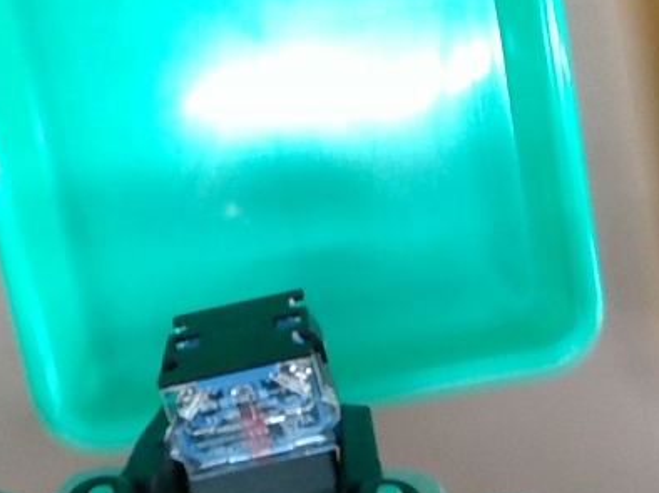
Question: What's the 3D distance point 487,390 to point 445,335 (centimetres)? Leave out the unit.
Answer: 3.4

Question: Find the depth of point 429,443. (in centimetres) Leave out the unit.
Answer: 31.5

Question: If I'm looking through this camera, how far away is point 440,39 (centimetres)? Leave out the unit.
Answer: 28.1

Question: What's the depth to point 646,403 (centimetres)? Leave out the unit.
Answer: 31.3

